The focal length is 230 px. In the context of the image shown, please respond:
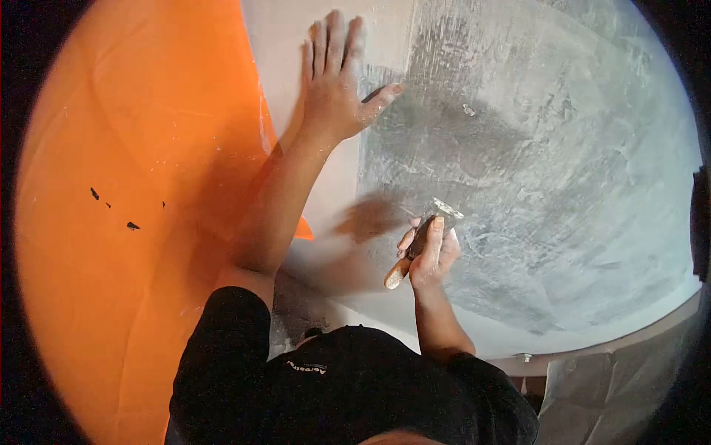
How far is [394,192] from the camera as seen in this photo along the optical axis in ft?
1.33

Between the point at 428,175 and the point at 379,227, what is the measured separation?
0.716 feet

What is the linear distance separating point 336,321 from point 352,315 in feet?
0.42

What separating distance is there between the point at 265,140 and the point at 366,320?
4.869ft

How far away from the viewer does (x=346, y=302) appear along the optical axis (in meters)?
1.47

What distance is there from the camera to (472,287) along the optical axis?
1.820 ft

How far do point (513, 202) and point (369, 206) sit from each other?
286 millimetres

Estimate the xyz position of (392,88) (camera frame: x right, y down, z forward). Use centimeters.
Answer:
(3.5, -16.0, 23.4)

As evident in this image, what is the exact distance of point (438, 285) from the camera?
307mm

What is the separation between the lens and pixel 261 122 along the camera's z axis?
378mm

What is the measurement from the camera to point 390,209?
0.45 meters

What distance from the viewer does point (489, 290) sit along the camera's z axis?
515mm

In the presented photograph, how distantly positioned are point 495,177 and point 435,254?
14.0 centimetres

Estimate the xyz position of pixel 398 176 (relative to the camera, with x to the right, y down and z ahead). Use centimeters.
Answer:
(5.9, -7.7, 36.7)

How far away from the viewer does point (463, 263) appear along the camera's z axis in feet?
1.55

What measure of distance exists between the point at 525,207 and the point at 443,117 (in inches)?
7.28

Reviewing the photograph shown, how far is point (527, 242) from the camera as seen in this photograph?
0.33 metres

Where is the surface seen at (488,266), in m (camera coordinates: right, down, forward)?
(0.276, 0.095, 0.440)
